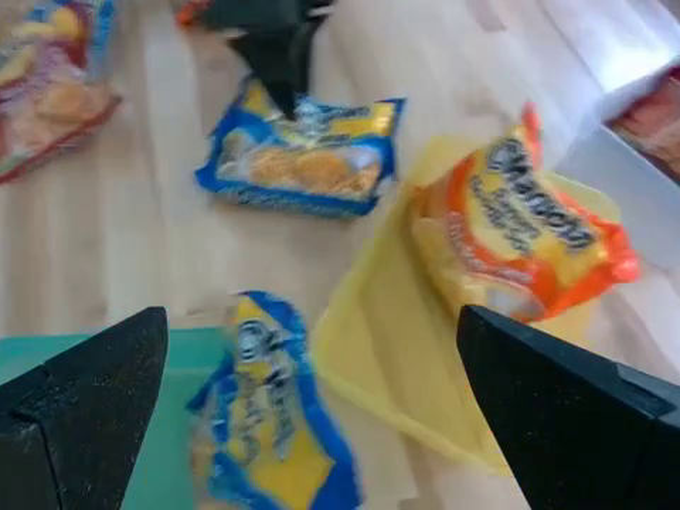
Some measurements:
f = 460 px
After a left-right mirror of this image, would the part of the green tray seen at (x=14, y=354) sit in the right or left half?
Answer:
Right.
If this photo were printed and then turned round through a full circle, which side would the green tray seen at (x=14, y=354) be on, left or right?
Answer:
Left.
